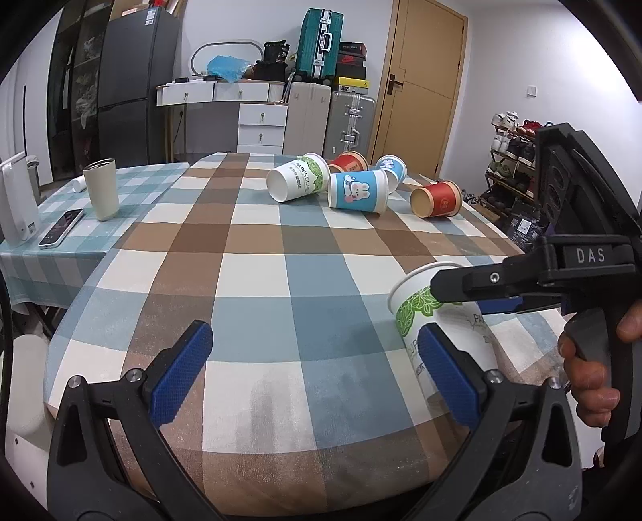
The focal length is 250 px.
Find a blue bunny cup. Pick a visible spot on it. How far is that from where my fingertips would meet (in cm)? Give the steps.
Where the fingertips would meet: at (314, 316), depth ~ 13.1 cm
Blue bunny cup: at (351, 190), depth ~ 35.3 cm
Forward = object depth - fingertip depth = 35.3 - 13.1 = 22.2 cm
Right of the fingertips ~ 5.4 cm
Down from the fingertips ~ -12.4 cm
Distance = sqrt(forward**2 + right**2 + down**2) = sqrt(22.2**2 + 5.4**2 + (-12.4)**2) = 26.0 cm
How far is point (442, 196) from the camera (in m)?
0.390
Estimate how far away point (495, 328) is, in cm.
20.4
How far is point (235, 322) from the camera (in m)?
0.181
